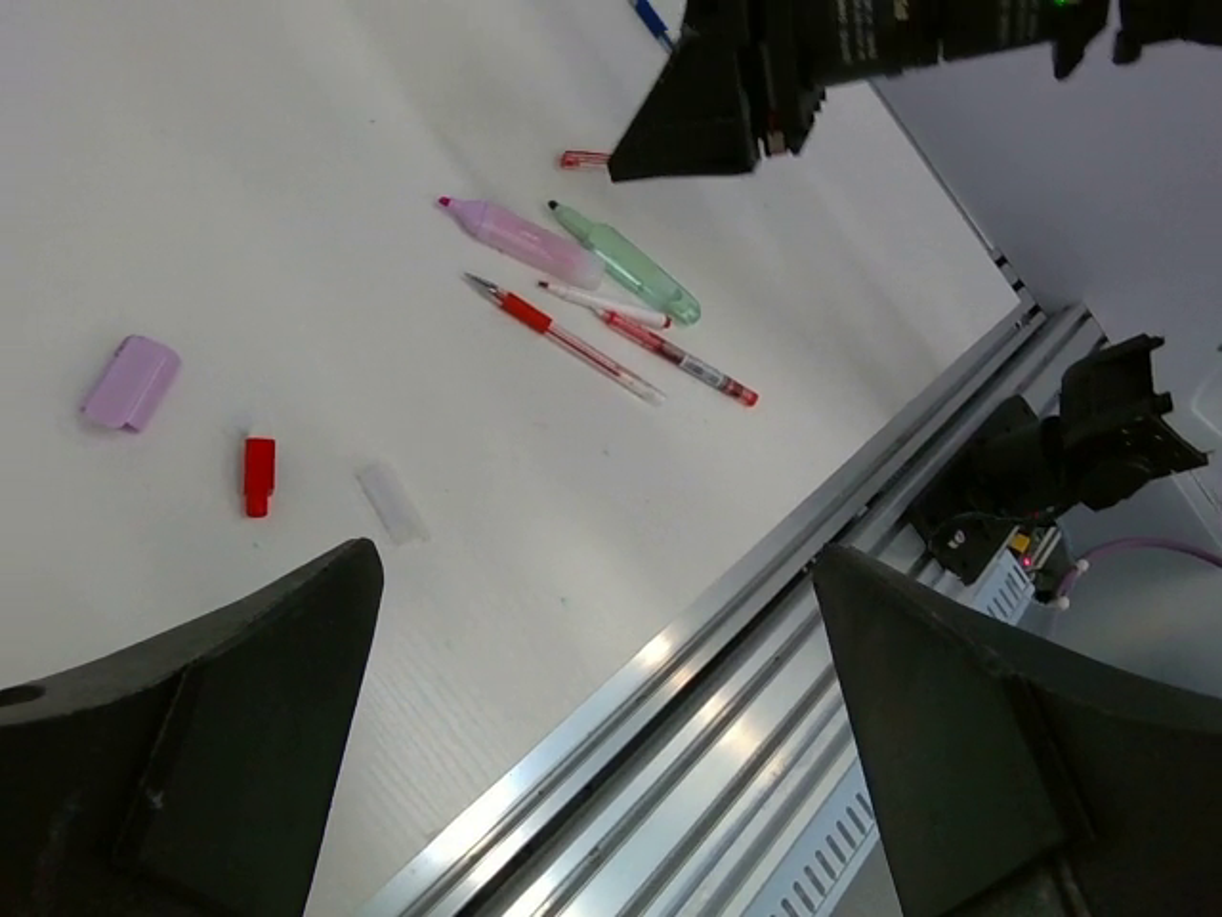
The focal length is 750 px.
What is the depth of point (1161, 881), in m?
0.063
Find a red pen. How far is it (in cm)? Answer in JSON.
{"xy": [617, 323], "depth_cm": 45.0}
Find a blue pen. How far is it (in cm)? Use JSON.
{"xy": [659, 29], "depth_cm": 56.7}
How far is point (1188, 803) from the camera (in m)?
0.056
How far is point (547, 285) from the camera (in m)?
0.435
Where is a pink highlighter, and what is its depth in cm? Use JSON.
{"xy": [499, 228], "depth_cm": 42.4}
